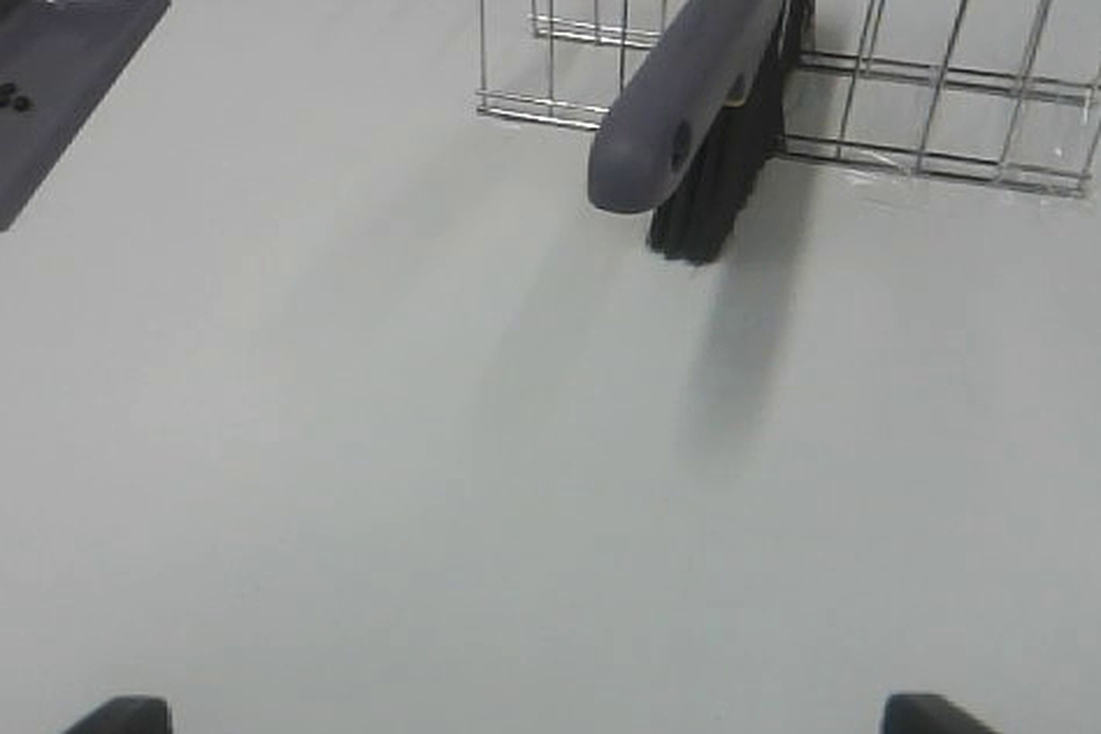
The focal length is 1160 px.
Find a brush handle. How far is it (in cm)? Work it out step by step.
Position in the image: (702, 61)
Edge pixels: (652, 53), (724, 104)
Size in the image = sqrt((724 - 652)**2 + (104 - 53)**2) = 88 px
True size ~ 2.9 cm
Depth = focal length * true size / size in the image = 1160 * 2.9 / 88 = 38.2 cm
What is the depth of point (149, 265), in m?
0.52
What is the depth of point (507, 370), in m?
0.48
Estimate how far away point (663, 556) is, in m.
0.41
